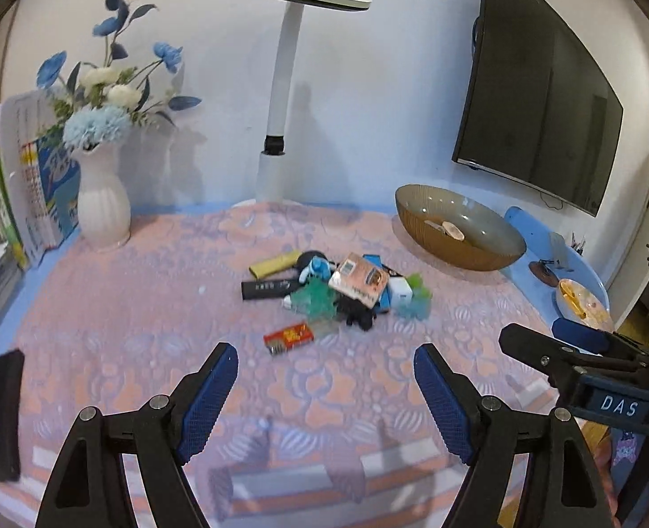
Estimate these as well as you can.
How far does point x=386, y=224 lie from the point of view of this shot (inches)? About 19.9 inches.
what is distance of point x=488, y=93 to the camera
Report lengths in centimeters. About 39.8 centimeters.
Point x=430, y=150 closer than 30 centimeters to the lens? No.
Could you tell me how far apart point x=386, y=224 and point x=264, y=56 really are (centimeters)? About 39.3 centimeters.
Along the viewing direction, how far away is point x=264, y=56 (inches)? About 14.9 inches.
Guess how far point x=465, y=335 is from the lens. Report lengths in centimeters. About 30.2 centimeters.
